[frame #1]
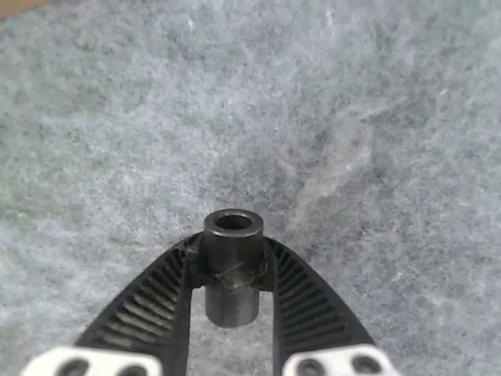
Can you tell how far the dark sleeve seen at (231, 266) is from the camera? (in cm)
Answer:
approx. 10.9 centimeters
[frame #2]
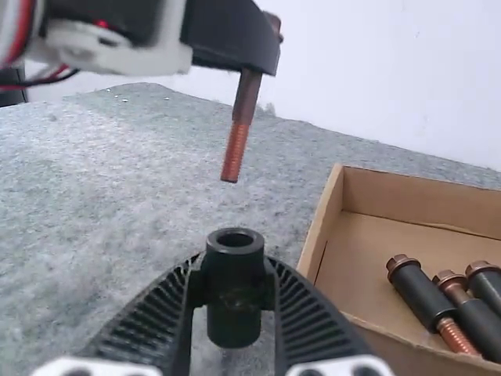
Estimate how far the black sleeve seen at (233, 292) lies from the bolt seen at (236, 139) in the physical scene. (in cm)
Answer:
approx. 7.5 centimeters
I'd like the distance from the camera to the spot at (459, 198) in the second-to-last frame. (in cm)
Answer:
approx. 13.6 centimeters
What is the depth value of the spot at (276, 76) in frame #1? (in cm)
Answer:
approx. 12.8 centimeters
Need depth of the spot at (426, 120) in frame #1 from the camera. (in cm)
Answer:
approx. 13.1 centimeters
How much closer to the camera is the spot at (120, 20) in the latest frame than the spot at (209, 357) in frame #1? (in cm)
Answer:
5.3 centimeters
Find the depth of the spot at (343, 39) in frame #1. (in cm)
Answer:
approx. 12.7 centimeters
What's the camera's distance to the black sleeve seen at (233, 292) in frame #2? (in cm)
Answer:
approx. 10.7 centimeters
